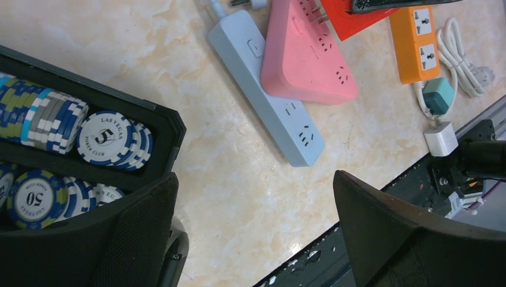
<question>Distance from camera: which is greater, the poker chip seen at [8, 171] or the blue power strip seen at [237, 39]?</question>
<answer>the blue power strip</answer>
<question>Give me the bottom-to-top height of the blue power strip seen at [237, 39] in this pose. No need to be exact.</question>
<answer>4 centimetres</answer>
